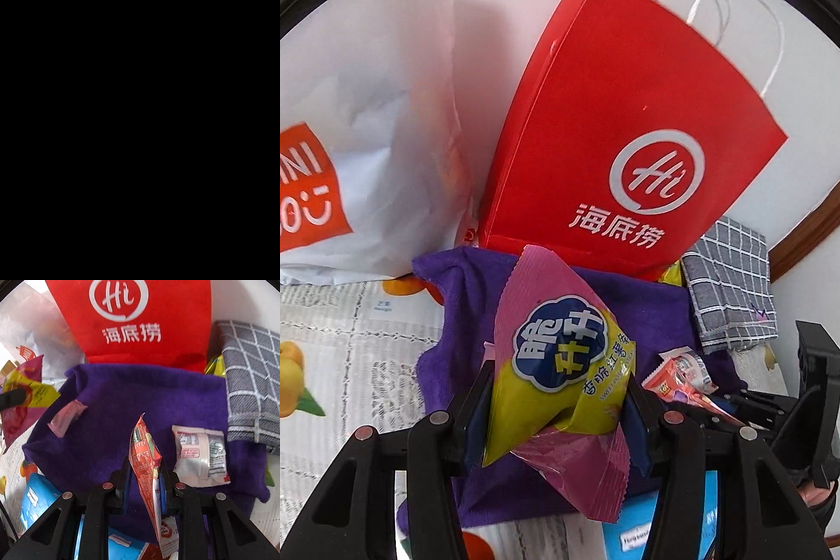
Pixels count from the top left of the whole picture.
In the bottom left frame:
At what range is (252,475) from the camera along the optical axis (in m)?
0.088

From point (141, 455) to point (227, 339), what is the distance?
0.213 metres

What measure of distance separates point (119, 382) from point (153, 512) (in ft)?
0.671

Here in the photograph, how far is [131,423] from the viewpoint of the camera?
18.5cm

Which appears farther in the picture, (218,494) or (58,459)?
(58,459)

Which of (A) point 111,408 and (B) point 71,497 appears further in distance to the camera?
(A) point 111,408

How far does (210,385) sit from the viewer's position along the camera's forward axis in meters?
0.162

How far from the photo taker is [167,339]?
0.154 m

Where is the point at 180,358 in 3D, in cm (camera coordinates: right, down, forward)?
(5.8, -9.1, 17.2)

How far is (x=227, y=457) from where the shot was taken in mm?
123

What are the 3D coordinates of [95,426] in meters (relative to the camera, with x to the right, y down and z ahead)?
(-0.068, 0.010, 0.195)

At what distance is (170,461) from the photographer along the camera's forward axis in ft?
0.480

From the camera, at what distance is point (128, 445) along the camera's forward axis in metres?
0.168

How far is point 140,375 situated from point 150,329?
3.06 inches

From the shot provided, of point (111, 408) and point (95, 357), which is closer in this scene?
point (111, 408)

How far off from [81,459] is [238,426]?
0.202 m

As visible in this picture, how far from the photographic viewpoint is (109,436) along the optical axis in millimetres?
181
